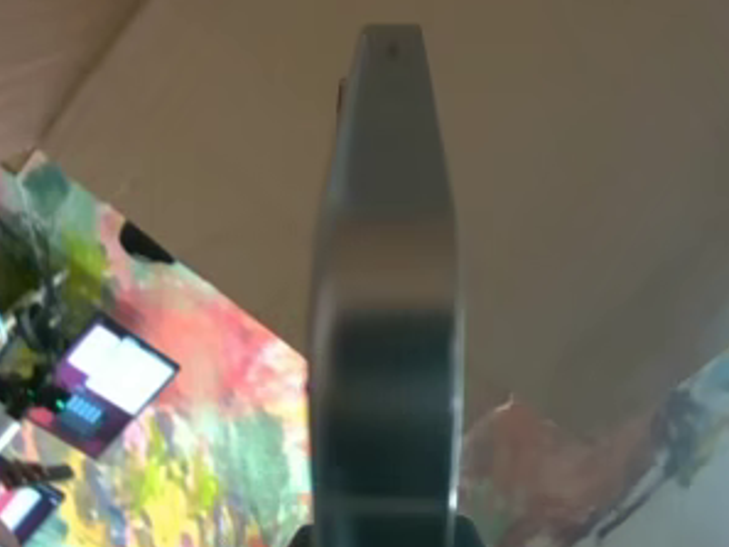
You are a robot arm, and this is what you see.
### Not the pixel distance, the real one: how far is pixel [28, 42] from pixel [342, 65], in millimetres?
~337 mm.

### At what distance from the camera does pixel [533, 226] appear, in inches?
~36.9 in.

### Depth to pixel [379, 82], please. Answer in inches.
~3.2 in.

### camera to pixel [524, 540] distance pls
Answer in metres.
~2.983 m.

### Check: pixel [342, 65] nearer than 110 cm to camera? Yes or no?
Yes.

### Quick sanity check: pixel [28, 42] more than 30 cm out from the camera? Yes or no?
Yes.

